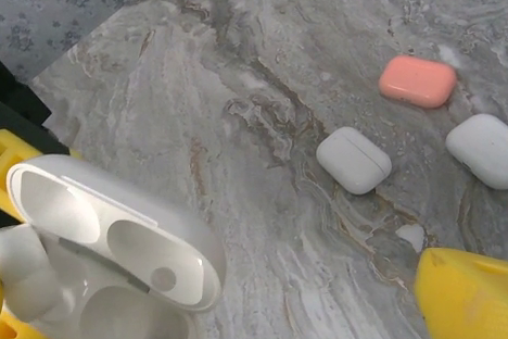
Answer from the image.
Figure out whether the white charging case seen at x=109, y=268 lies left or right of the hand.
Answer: left
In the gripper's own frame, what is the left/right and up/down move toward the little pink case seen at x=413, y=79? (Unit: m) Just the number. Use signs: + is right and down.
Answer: (0.187, 0.062)
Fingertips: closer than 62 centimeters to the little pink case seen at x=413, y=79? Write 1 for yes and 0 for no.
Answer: 1
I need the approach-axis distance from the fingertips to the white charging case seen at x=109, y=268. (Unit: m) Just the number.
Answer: 0.007
